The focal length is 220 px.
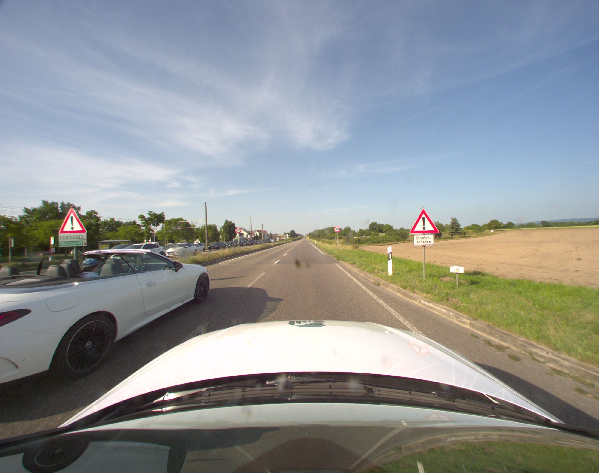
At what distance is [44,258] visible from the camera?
3.17 meters

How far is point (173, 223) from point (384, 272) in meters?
71.6

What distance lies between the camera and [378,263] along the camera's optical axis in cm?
1131

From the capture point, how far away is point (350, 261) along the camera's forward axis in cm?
1226

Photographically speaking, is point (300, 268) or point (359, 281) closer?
point (359, 281)

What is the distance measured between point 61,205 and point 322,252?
89196 mm

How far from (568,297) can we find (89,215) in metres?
39.6

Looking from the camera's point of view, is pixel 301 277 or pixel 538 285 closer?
pixel 538 285

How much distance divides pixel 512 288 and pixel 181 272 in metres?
7.47

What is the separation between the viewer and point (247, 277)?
8.99 meters

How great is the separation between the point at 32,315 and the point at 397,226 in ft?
24.2

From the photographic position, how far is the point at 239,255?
1998 centimetres

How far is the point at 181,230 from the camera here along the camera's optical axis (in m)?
67.5

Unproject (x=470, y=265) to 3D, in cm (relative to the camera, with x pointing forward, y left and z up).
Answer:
(1384, -1028, -181)

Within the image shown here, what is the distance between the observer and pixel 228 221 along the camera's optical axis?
6312 centimetres

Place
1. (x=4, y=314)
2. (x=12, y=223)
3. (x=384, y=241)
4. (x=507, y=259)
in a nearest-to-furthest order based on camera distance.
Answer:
(x=4, y=314) < (x=507, y=259) < (x=12, y=223) < (x=384, y=241)

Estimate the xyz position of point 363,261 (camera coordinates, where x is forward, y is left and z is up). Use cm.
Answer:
(1188, -316, -139)

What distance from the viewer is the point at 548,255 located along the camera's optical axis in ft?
59.4

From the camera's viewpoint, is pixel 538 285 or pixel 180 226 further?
pixel 180 226

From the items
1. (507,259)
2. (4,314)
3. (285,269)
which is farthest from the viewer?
(507,259)

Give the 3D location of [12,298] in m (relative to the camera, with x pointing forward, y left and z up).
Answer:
(2.01, 2.61, -0.56)

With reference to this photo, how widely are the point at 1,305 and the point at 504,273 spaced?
15.1 metres

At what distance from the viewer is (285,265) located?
41.8 ft
